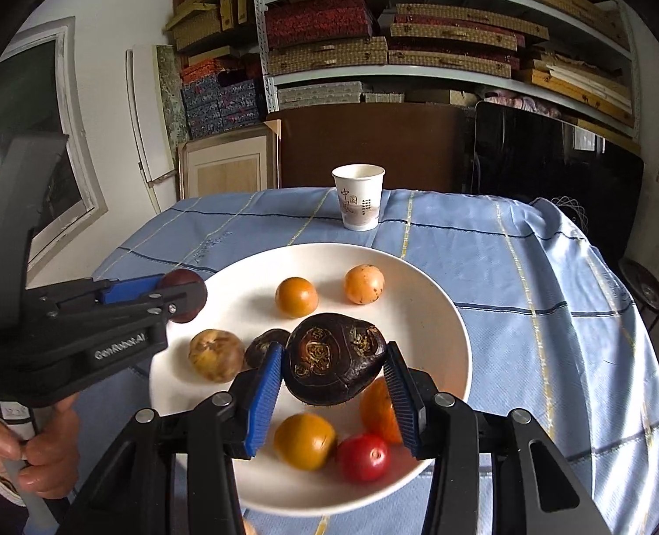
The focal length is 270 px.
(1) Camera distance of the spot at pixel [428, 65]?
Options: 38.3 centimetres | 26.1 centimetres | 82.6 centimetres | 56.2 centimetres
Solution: 82.6 centimetres
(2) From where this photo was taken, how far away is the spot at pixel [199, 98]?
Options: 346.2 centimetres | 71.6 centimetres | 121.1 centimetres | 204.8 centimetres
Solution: 121.1 centimetres
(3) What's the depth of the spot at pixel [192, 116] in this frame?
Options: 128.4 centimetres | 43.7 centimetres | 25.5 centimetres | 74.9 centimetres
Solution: 128.4 centimetres
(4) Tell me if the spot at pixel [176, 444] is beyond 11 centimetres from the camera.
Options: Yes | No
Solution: No
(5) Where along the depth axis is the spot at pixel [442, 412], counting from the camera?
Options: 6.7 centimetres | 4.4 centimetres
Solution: 6.7 centimetres
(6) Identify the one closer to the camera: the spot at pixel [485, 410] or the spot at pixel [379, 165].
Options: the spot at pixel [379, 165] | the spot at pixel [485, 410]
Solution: the spot at pixel [485, 410]
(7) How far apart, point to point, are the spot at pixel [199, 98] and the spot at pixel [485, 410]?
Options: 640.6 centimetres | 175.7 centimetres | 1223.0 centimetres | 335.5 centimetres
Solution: 175.7 centimetres
